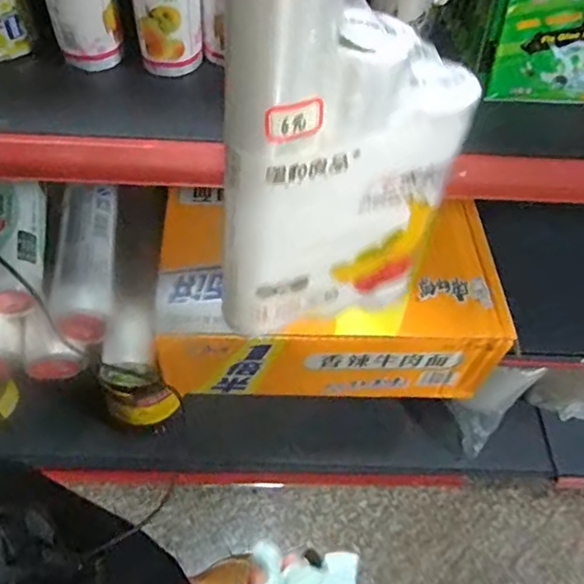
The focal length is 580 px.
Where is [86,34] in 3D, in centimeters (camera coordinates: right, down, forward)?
(-18.4, -23.1, 49.0)

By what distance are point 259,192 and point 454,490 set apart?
1.123 metres

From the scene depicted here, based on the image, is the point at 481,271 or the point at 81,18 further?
the point at 481,271

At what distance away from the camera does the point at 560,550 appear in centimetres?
122.4

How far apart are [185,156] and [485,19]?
29.1 centimetres

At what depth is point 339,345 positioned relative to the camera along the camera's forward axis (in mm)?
679

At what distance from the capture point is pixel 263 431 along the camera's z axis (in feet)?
3.871

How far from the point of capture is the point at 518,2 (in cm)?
49.0

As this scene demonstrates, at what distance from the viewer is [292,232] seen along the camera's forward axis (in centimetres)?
32.2

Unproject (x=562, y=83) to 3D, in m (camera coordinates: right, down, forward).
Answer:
(0.245, -0.191, 0.532)

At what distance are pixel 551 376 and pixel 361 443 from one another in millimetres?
368

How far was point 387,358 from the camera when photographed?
0.713m

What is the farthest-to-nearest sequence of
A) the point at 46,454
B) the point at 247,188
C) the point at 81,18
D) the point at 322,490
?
the point at 322,490 → the point at 46,454 → the point at 81,18 → the point at 247,188

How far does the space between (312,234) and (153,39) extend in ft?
0.944

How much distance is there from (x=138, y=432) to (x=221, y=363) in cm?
54.6

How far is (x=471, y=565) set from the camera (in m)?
1.199

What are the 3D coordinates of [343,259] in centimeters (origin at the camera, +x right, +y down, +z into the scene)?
(3.1, -2.1, 35.9)

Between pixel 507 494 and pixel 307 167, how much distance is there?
1158 mm

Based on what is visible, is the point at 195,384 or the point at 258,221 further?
the point at 195,384

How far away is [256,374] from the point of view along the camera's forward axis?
726mm

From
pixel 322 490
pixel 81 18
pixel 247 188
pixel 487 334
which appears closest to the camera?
pixel 247 188

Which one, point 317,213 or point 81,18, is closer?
point 317,213

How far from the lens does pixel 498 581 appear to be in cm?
118.6
